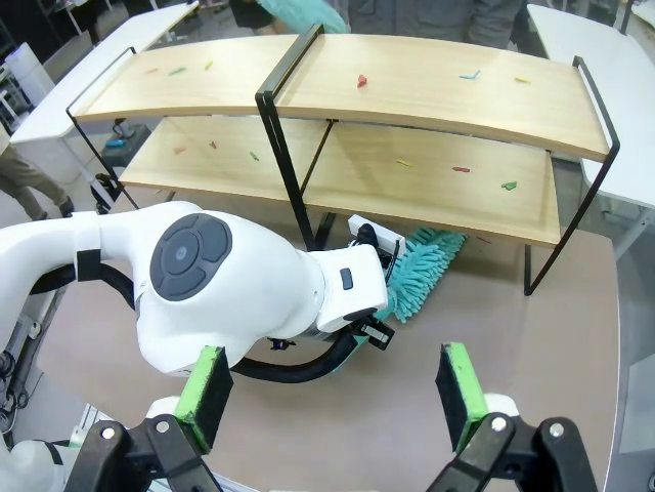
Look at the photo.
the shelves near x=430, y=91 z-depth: 0.387m
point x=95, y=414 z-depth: 0.731m
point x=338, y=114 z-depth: 0.397m
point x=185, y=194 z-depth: 0.843m
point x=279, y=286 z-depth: 0.282m
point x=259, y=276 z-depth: 0.264m
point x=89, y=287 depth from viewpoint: 0.749m
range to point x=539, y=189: 0.512m
